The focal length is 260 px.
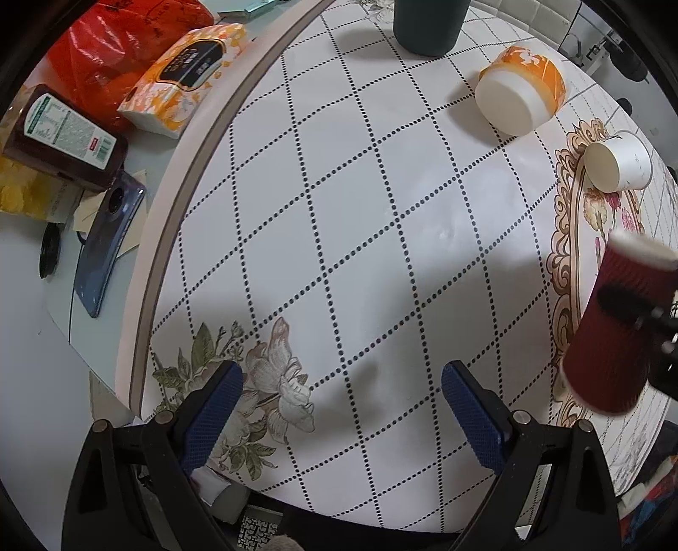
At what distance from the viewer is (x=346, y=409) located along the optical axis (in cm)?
16.8

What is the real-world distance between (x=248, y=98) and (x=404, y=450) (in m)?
0.327

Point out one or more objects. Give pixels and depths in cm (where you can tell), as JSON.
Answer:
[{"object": "small white cup", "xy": [618, 161]}, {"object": "patterned tablecloth", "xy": [339, 211], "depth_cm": 17.4}, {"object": "dark green cylinder", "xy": [428, 25]}, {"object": "tissue pack", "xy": [182, 80]}, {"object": "orange-and-white cup", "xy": [521, 91]}]

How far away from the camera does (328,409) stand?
6.65 inches

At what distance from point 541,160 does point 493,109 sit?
0.068 m

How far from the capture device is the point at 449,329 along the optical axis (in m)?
0.166

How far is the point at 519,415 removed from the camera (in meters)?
0.065

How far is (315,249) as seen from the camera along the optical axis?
0.174 m

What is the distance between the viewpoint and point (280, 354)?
17.3cm

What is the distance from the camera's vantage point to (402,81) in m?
0.175

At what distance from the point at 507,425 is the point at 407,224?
0.139 metres

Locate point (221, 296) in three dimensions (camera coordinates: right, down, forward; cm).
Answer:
(-8.8, 0.7, 17.8)

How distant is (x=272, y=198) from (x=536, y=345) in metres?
0.233

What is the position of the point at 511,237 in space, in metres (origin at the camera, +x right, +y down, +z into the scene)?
(0.129, -0.038, 0.164)

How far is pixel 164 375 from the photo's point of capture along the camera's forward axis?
180mm
